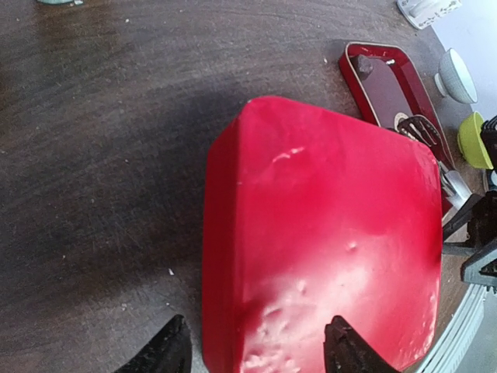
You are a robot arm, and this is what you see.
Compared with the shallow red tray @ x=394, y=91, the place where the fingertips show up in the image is lower.
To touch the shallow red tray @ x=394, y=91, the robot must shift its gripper 7.2 in to the right, 3.5 in up and 10.6 in forward.
